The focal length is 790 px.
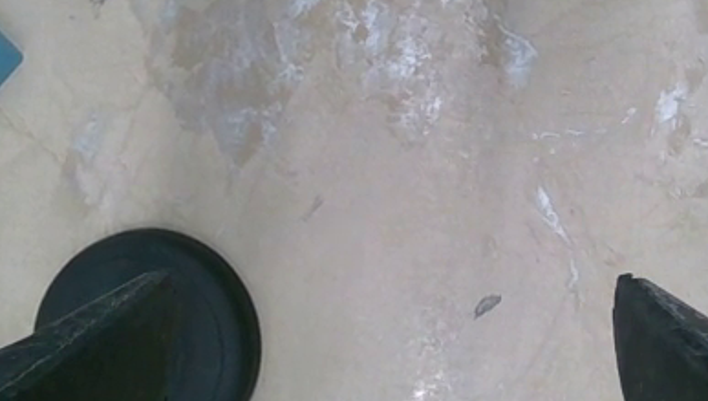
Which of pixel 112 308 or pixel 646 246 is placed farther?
pixel 646 246

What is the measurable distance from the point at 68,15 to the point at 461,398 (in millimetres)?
265

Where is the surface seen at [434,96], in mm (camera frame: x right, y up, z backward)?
(37, 48, -355)

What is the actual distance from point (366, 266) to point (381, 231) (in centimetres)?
1.7

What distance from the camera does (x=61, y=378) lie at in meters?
0.105

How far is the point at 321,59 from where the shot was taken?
1.207ft

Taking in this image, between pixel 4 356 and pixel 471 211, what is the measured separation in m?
0.264

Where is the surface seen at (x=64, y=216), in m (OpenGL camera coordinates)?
(-0.140, -0.007, -0.402)

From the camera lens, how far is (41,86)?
0.404 metres

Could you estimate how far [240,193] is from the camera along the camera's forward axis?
38.0cm

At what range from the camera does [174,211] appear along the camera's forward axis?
388 millimetres

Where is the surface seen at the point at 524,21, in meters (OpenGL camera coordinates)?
(0.077, 0.081, -0.344)

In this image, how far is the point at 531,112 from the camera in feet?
1.131

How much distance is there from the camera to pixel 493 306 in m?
0.352

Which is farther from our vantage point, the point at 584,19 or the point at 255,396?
the point at 255,396

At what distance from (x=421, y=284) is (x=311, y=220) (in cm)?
5.9

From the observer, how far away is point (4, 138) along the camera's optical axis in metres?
0.410

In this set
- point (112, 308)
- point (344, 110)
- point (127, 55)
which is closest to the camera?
point (112, 308)

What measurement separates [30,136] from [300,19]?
149 mm

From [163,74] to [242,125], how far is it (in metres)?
0.047

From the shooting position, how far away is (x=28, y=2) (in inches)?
15.93

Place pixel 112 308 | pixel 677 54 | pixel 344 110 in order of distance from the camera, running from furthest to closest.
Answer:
pixel 344 110, pixel 677 54, pixel 112 308

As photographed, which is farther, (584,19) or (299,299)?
(299,299)
